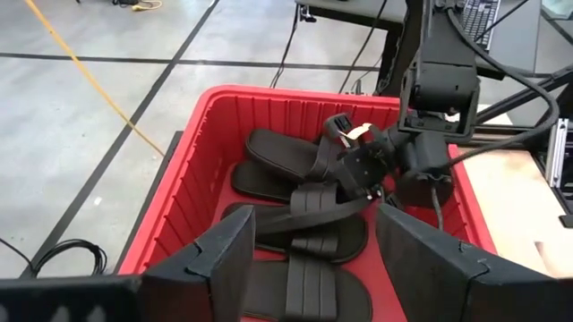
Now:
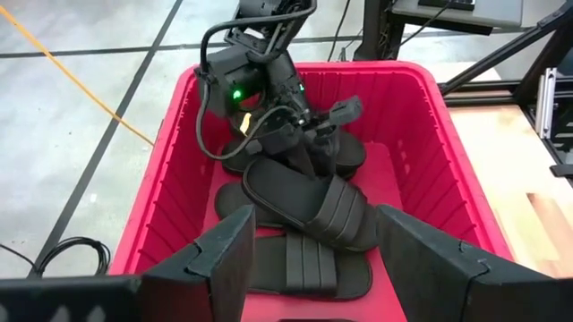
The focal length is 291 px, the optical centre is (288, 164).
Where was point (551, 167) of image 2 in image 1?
[560, 217]
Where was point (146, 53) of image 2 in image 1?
[166, 65]
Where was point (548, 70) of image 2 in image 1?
[560, 120]
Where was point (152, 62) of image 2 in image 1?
[171, 74]
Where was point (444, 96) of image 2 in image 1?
hidden
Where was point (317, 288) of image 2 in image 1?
[316, 317]
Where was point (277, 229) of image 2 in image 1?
[279, 253]
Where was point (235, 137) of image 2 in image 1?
[248, 159]
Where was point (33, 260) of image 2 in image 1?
[30, 259]
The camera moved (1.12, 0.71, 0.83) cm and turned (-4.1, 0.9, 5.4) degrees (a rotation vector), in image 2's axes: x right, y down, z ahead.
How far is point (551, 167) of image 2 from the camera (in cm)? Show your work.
In image 1: (560, 217)
Lens distortion: small
Without the rotation = (560, 217) rotated by (4.1, -0.9, -5.4) degrees = (552, 170)
Disparity in y = 170 − 167 = 3 px, too small to triangulate
Depth by eye ≈ 59.5 cm
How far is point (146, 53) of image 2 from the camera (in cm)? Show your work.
In image 1: (166, 65)
Lens distortion: small
Without the rotation = (166, 65) rotated by (4.1, -0.9, -5.4) degrees = (147, 53)
Disparity in x = 147 − 146 = 1 px, too small to triangulate
Depth by eye ≈ 252.8 cm
